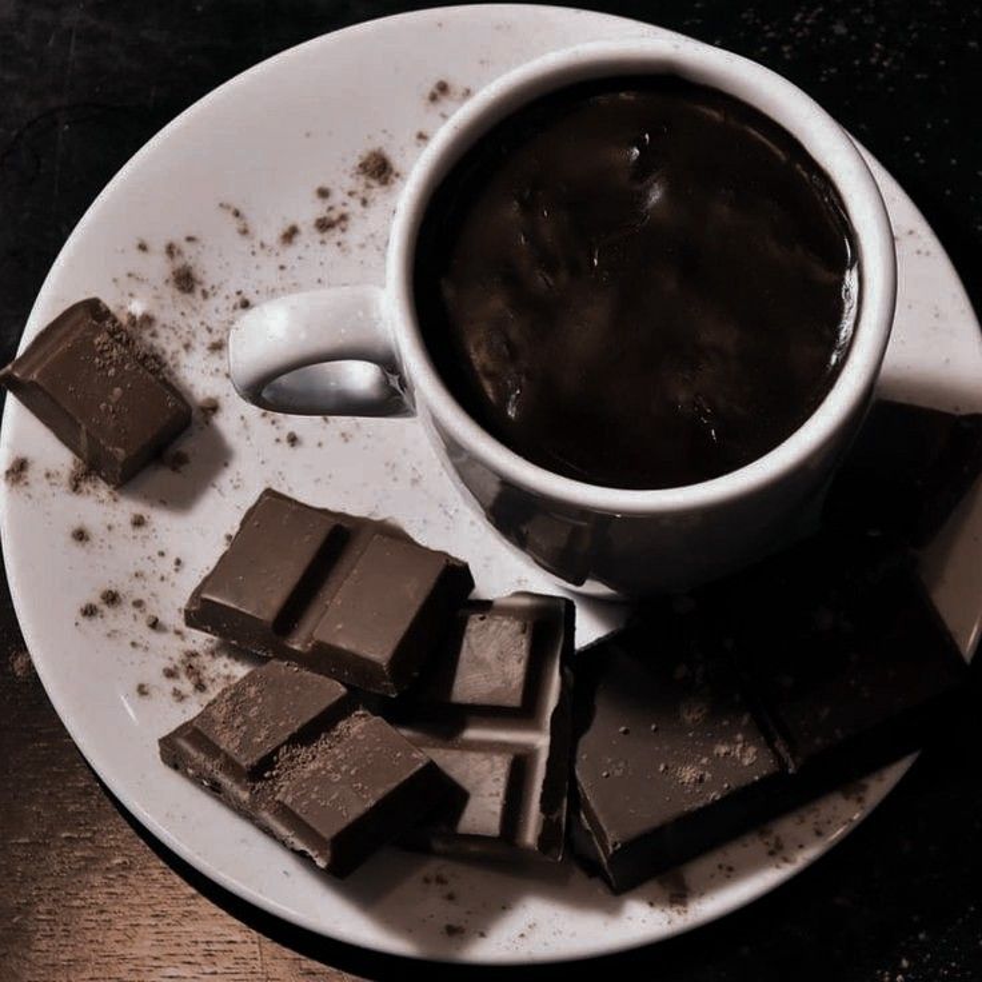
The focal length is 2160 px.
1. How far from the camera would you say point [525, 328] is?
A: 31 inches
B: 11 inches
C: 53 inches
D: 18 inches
B
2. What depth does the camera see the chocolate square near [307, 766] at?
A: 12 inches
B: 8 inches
A
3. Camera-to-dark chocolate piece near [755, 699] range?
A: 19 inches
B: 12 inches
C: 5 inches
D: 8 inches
B
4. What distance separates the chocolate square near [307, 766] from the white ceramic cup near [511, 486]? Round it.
2 inches
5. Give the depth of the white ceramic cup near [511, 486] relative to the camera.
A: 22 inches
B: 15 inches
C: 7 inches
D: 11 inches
D
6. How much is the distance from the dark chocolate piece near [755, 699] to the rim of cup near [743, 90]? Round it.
3 inches
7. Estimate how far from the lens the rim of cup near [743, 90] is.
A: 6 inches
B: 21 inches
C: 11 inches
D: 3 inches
C
